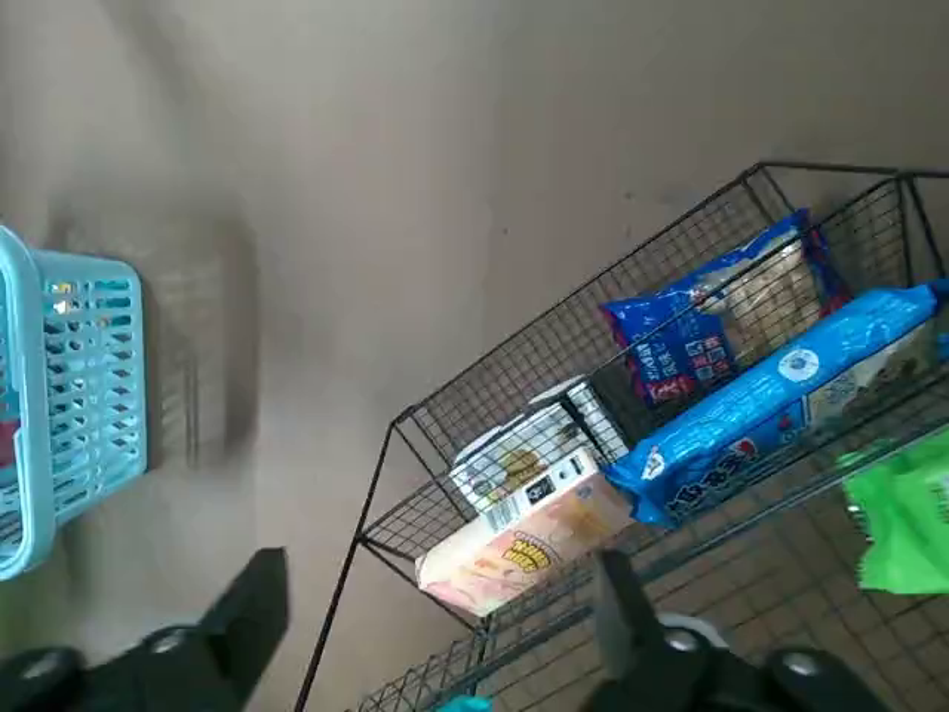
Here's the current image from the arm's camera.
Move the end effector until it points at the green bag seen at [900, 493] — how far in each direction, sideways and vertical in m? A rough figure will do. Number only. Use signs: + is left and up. -0.14, +0.01
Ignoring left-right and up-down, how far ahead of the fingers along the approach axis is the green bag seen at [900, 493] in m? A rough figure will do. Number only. 0.03
